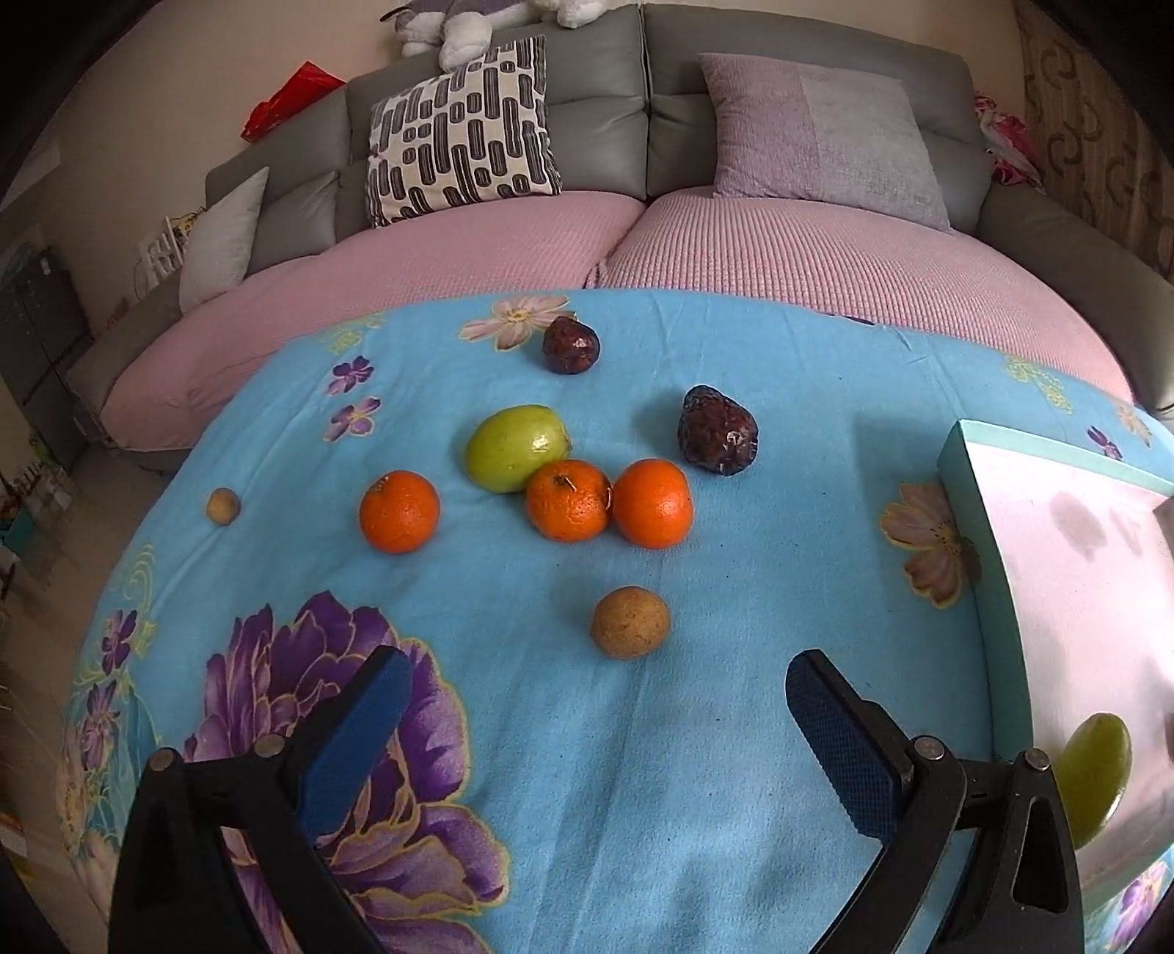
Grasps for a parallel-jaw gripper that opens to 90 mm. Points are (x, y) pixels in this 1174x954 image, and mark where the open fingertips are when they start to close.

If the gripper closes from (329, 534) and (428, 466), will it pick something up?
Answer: No

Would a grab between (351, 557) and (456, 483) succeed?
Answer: Yes

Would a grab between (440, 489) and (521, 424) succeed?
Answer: No

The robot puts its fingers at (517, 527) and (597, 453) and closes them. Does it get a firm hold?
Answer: Yes

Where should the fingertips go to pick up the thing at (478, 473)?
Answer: [[519, 544], [600, 462]]

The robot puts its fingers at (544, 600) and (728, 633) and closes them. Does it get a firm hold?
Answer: Yes

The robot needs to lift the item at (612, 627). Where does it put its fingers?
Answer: [[564, 634], [697, 625]]

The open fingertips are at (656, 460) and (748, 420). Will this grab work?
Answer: Yes

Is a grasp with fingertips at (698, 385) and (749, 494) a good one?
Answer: Yes

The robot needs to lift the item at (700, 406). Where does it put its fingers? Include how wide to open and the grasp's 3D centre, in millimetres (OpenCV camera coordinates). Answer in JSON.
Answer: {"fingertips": [[655, 461], [759, 426]], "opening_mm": 59, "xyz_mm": [55, -36, 207]}

